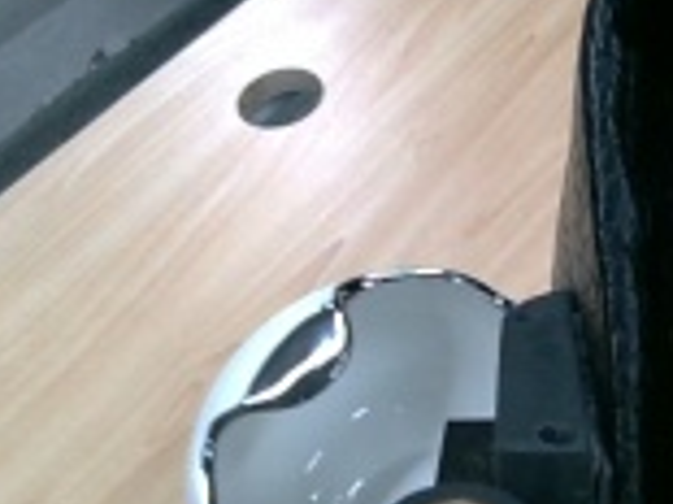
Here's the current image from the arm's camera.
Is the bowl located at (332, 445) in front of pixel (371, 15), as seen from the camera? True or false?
True

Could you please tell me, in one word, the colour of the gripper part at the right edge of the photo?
Black

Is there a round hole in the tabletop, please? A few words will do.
Yes, there is one.

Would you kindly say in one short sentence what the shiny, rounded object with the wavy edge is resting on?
The shiny, rounded object is on the wood-grain tabletop.

